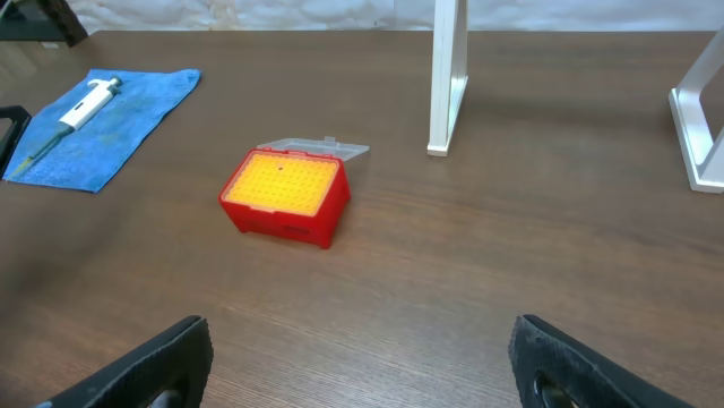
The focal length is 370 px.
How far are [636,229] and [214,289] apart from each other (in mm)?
439

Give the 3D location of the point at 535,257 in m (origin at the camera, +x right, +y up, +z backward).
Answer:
(0.173, -0.051, -0.363)

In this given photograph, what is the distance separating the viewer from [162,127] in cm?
61.7

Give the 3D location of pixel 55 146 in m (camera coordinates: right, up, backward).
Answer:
(-0.519, 0.100, -0.626)

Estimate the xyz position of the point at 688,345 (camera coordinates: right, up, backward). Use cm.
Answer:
(26.4, -11.2, -29.5)

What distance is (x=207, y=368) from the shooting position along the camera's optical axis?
0.093 meters

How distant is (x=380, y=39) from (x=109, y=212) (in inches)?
20.97

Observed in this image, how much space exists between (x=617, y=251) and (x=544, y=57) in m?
0.352

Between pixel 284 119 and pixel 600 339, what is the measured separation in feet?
1.591

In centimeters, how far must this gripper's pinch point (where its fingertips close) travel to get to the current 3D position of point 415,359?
25.0

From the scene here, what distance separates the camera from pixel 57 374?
365 millimetres

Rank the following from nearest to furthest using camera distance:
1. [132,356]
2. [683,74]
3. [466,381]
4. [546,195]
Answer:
[132,356] → [466,381] → [546,195] → [683,74]

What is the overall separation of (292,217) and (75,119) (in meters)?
0.532

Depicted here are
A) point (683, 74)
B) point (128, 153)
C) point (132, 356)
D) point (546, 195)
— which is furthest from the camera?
point (128, 153)

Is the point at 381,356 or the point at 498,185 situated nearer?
the point at 381,356

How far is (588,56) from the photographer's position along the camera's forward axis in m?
0.556

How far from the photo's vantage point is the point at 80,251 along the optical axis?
0.466 metres

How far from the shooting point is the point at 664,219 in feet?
1.204

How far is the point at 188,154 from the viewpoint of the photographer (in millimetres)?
559

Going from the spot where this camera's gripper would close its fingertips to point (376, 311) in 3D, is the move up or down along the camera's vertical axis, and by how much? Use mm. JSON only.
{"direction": "down", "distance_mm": 66}

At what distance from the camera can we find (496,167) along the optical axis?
1.462 feet

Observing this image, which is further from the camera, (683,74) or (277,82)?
(277,82)

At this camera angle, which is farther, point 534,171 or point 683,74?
point 683,74

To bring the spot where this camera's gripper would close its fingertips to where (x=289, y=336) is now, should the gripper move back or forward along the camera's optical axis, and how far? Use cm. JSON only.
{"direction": "forward", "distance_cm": 25.5}

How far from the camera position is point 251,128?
0.576 meters

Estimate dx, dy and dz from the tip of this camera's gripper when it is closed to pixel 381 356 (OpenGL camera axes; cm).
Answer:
(1.9, -9.9, -23.1)

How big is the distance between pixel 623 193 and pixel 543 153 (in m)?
0.095
